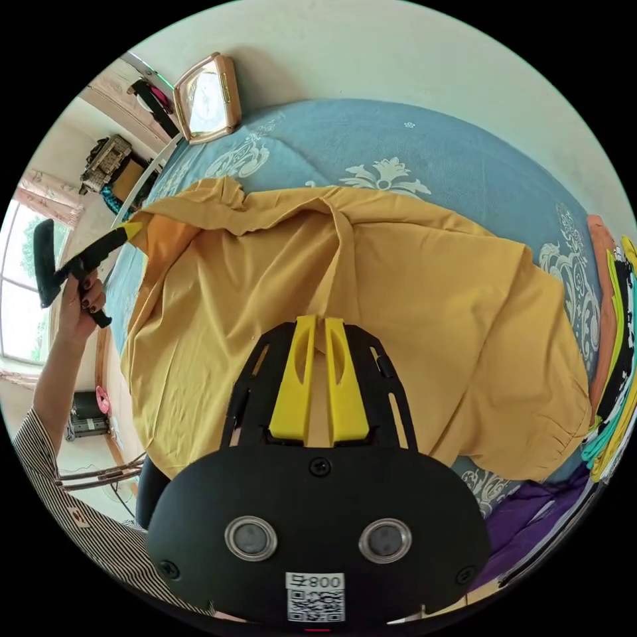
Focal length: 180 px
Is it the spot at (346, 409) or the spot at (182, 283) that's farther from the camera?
spot at (182, 283)
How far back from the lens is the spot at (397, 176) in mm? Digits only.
229
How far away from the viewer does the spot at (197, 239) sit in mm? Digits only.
298
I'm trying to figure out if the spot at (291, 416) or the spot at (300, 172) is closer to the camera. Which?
spot at (291, 416)
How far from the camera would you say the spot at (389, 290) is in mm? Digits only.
210
